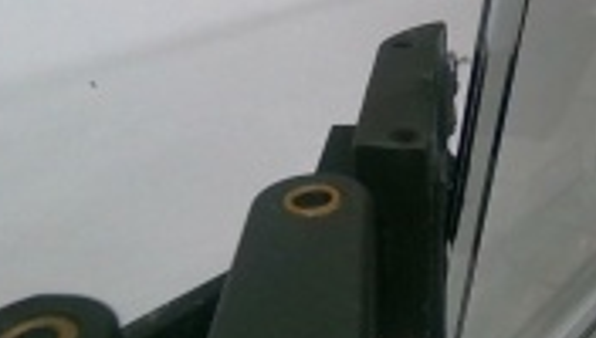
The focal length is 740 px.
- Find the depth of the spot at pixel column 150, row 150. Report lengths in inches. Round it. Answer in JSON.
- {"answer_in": 9}
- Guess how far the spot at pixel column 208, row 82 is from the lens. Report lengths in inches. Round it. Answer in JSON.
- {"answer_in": 10}
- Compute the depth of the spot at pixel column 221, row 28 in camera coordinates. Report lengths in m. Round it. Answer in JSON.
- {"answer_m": 0.26}
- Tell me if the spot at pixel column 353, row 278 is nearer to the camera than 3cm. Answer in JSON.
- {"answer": false}
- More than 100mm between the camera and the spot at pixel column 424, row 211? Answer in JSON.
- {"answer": false}
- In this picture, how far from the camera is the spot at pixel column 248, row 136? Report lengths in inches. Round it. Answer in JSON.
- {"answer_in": 9}
